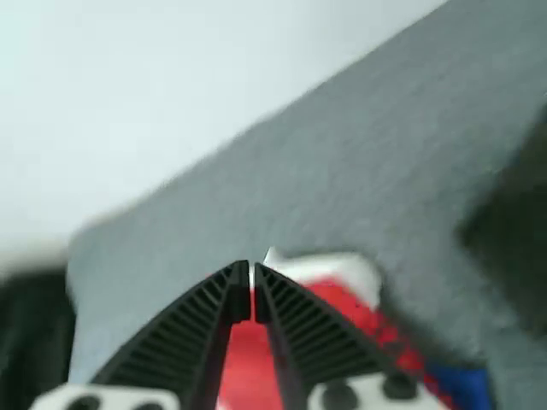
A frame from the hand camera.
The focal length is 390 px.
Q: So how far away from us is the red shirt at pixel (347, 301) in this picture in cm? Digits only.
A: 30.7
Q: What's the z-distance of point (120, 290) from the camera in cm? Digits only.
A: 52.9
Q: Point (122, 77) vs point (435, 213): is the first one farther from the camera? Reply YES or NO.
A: YES
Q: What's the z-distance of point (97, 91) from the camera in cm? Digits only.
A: 44.0
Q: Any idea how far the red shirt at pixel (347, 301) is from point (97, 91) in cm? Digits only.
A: 35.5
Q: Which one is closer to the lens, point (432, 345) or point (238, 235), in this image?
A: point (432, 345)
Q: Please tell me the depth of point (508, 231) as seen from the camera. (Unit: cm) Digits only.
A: 32.1
